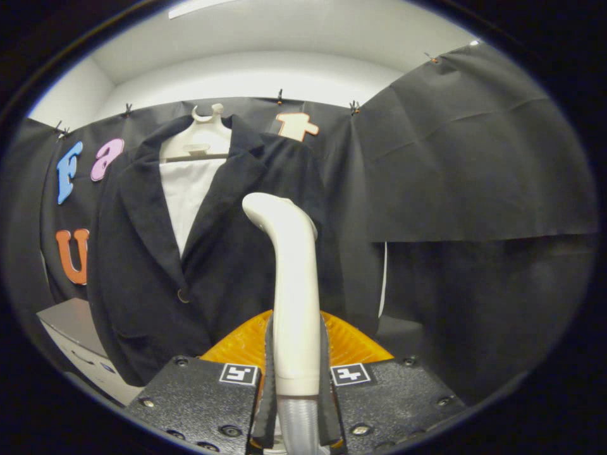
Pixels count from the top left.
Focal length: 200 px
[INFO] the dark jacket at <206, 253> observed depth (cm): 24.0
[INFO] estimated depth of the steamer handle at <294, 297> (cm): 11.3
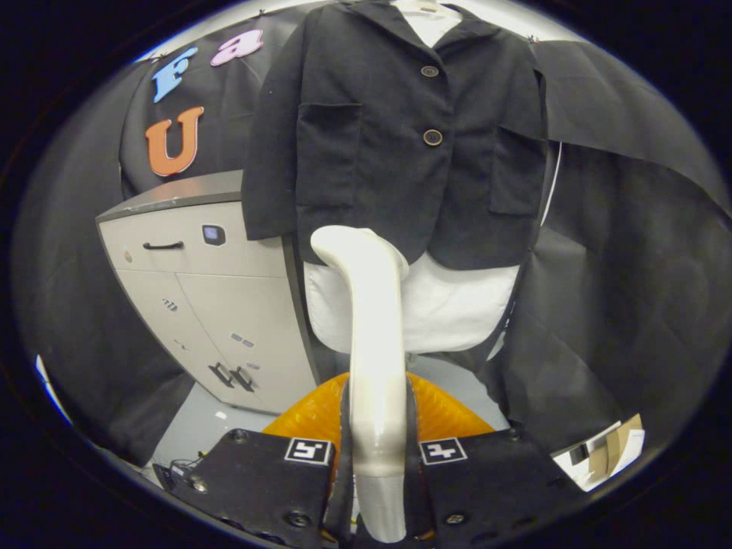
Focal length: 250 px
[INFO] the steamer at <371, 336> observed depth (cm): 12.5
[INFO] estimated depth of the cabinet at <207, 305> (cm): 43.8
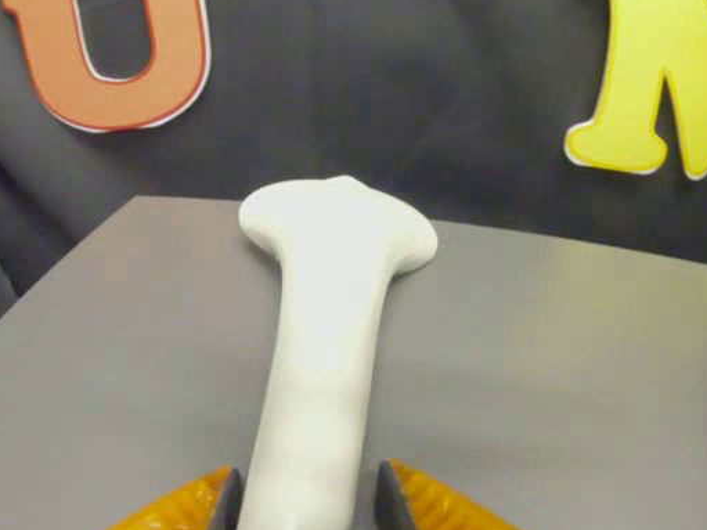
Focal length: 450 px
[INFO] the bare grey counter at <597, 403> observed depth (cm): 14.5
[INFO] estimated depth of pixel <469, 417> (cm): 14.3
